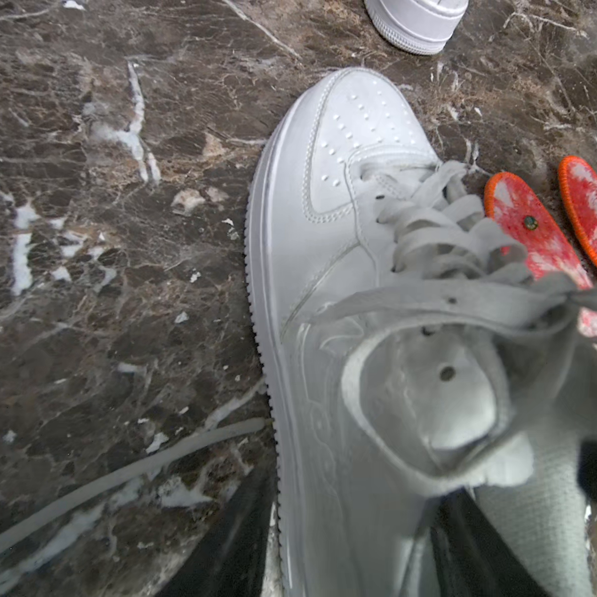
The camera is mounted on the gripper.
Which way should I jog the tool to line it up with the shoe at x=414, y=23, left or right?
right
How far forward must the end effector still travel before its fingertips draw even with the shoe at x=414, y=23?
250 mm
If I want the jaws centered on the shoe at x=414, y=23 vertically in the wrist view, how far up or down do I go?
142 mm up
